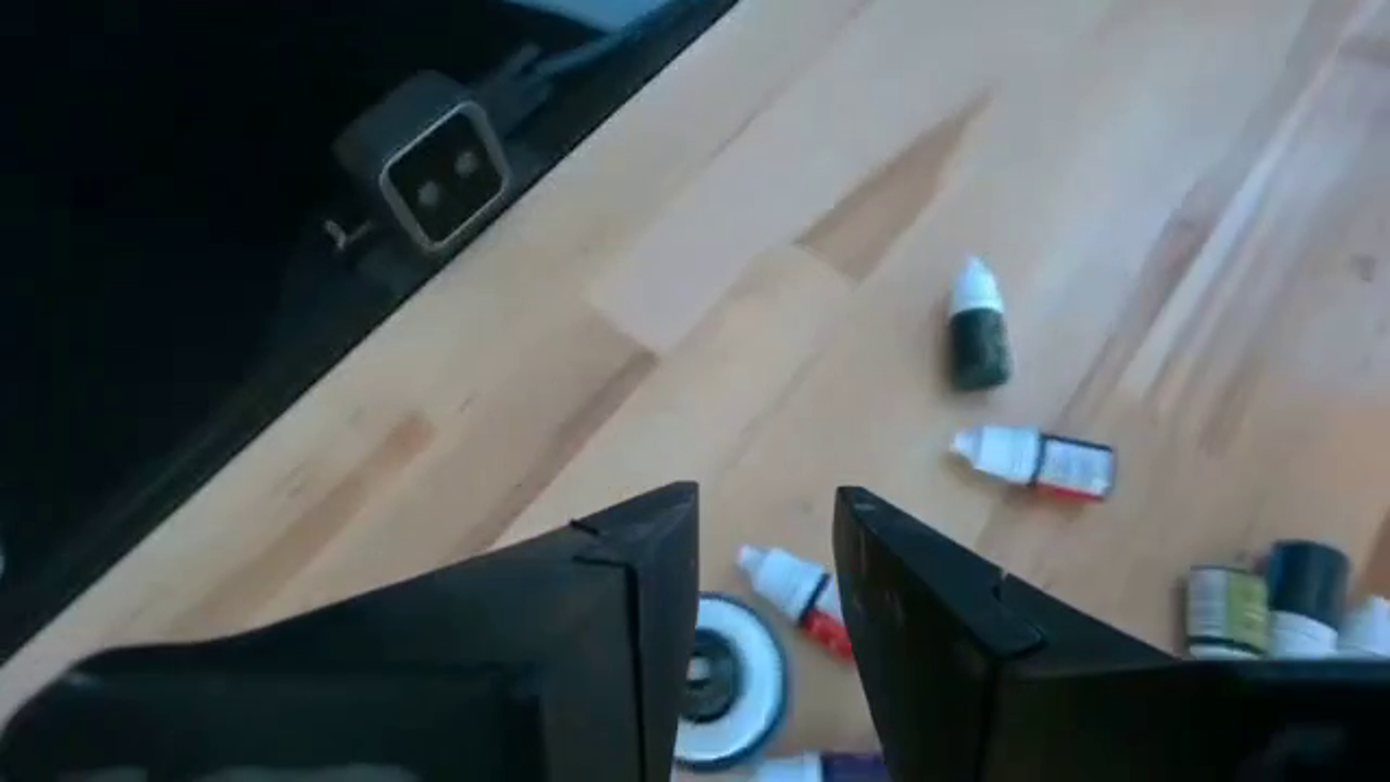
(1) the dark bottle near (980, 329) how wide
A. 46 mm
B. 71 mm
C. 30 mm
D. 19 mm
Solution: D
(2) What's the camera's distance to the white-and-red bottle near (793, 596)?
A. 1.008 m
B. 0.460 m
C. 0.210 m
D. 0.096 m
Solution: C
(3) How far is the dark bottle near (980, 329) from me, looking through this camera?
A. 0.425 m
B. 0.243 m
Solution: B
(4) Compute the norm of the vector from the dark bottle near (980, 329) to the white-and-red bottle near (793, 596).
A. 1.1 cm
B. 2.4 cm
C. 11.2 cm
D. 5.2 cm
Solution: C
